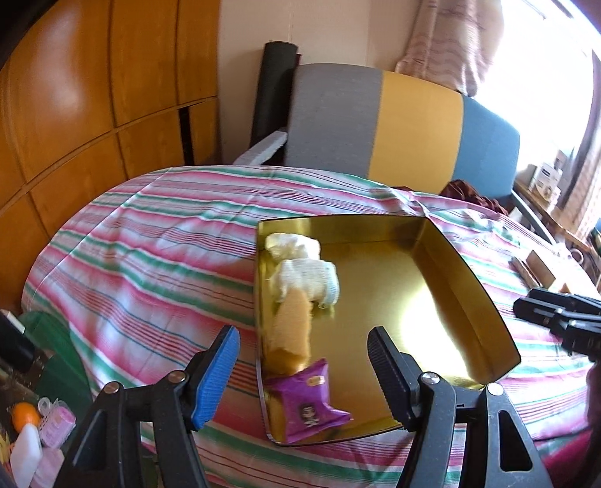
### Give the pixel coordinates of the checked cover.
checked cover not visible

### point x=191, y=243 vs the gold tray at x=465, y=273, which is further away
point x=191, y=243

